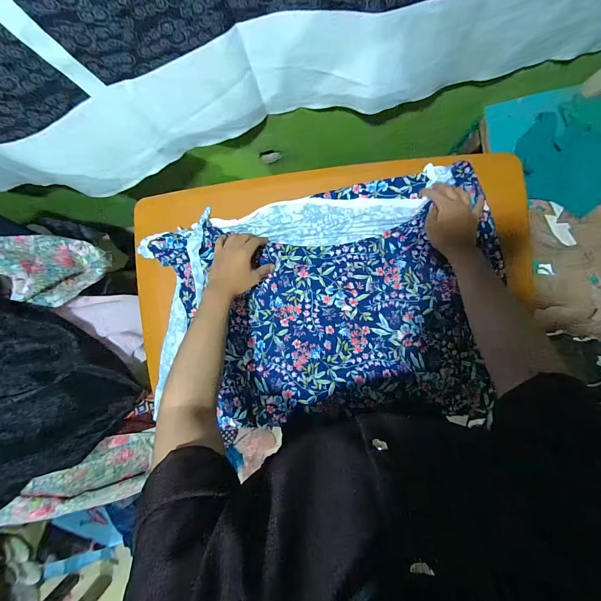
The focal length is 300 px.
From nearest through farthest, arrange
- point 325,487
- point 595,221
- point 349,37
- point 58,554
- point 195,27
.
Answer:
point 325,487 < point 195,27 < point 349,37 < point 595,221 < point 58,554

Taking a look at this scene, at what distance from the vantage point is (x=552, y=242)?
2.038 feet

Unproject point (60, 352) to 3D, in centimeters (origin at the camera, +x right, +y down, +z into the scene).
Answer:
(-48.1, 10.4, 60.0)

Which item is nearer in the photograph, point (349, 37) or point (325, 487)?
point (325, 487)

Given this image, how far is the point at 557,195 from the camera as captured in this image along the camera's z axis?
2.036 ft

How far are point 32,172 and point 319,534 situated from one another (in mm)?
808

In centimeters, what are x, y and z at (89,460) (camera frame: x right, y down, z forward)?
(-48.1, 36.5, 68.2)

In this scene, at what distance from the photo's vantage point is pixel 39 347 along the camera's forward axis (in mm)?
576

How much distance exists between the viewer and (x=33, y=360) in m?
0.575

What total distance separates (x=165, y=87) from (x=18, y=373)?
582 mm

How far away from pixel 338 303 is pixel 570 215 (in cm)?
51.6

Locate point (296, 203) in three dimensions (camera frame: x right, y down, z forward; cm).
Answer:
(-0.8, -18.3, 56.6)

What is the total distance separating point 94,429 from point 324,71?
0.857 meters

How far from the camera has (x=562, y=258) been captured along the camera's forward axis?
628mm

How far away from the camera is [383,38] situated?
1.486 ft

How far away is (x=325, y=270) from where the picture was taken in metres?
0.560

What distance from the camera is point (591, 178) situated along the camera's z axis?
59.8cm

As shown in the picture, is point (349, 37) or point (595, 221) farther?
point (595, 221)

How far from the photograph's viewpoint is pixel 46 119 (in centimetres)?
45.0

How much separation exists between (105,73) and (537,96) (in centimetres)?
80.4

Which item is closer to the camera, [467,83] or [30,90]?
[30,90]

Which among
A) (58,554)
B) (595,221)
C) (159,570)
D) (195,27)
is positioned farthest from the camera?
(58,554)

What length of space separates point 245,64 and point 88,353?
0.643 metres
